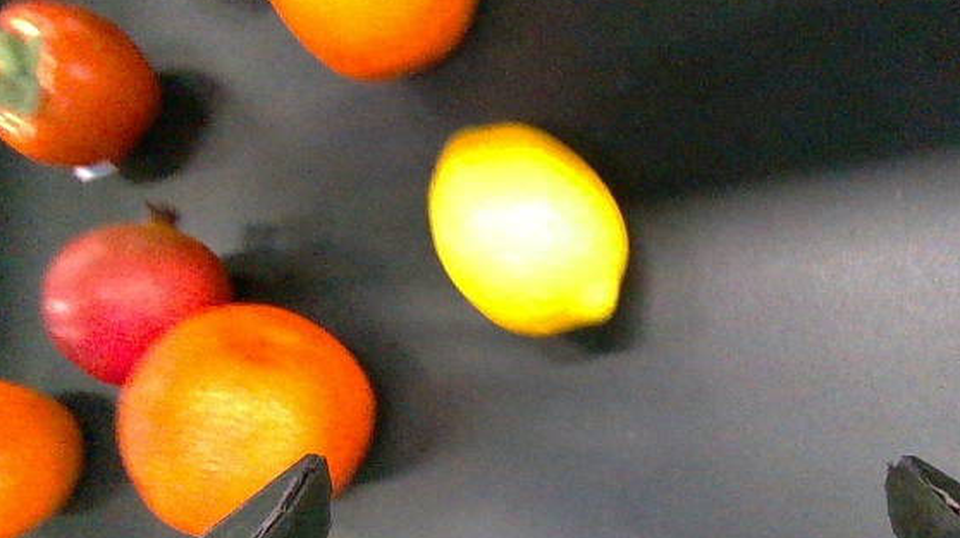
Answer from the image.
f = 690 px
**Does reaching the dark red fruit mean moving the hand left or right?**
left

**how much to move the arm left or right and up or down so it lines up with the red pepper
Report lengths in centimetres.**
25.2 left, 0.7 up

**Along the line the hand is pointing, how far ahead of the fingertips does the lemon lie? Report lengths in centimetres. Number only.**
13.3

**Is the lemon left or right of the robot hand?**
left

